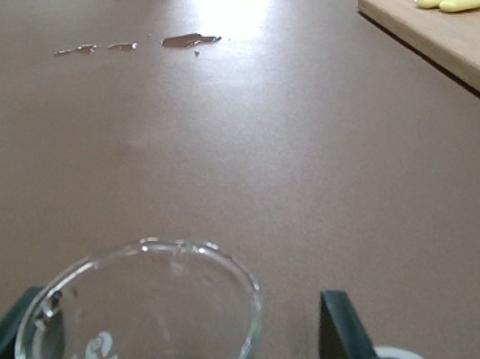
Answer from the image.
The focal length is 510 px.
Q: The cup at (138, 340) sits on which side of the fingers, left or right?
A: Left, no doubt.
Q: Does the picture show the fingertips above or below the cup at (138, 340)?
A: The fingertips appear above the cup at (138, 340) in the picture.
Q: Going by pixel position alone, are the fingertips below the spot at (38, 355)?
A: No.
